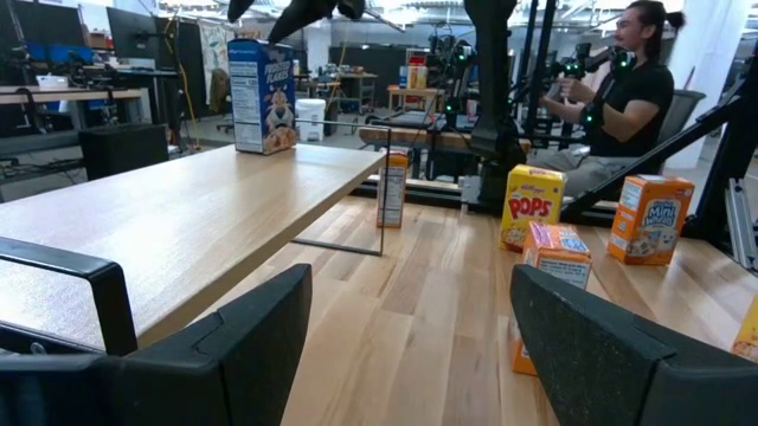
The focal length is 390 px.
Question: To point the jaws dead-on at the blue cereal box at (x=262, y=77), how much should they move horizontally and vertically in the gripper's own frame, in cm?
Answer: It's 14.1cm to the left and 5.6cm up.

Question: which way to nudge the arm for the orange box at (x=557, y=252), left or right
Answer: Easy: right.

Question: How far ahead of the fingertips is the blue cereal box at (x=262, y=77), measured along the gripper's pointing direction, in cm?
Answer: Looks like 34.6cm.

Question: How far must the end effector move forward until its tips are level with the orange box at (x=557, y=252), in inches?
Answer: I'd say 6.9in.

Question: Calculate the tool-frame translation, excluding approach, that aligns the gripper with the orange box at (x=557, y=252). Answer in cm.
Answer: Go 12.6cm to the right and 7.3cm down.

